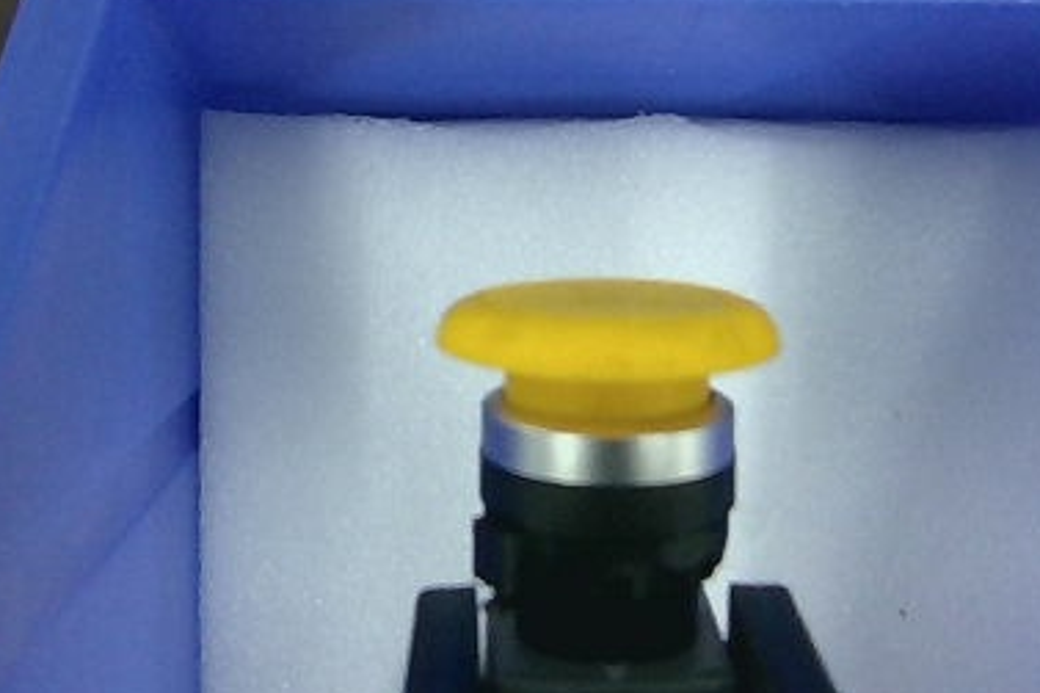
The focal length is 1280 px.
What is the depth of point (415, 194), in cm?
23.5
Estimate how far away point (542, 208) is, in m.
0.24
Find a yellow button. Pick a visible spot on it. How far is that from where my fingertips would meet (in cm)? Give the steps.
Where the fingertips would meet: pixel (602, 664), depth ≈ 16.0 cm
Yellow button: pixel (602, 354), depth ≈ 14.4 cm
Ahead = object depth − fingertip depth = 14.4 − 16.0 = -1.6 cm
Right of the fingertips ≈ -0.1 cm
Down from the fingertips ≈ -4.0 cm
Distance = √(ahead² + right² + down²) = √((-1.6)² + (-0.1)² + (-4.0)²) = 4.3 cm
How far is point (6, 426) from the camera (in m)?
0.15
